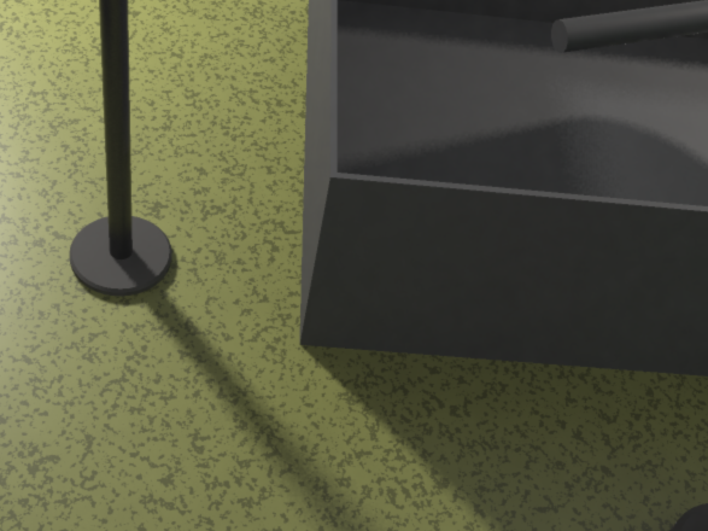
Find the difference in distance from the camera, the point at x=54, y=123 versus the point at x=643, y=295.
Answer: around 14.2 centimeters
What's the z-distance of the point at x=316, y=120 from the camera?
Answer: around 77.8 centimeters
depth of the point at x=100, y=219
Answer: around 79.6 centimeters
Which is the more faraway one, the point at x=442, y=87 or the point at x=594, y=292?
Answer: the point at x=442, y=87
